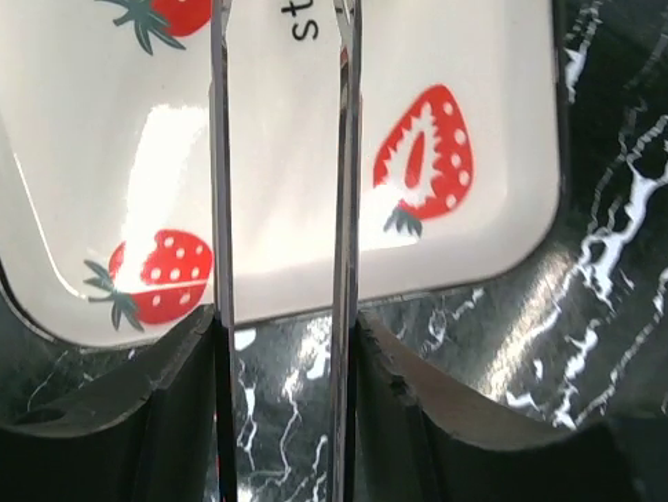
**Depth reading at the red strawberry prints located at (x=429, y=162)?**
It's 0.249 metres away.

**How far from the camera would you say the plate located at (x=470, y=44) is?**
0.234 metres from the camera.

**Depth reading at pixel (x=603, y=173)?**
About 0.262 metres.

**Along the viewing direction, how far away is pixel (x=40, y=327)?**
It's roughly 0.246 metres from the lens.

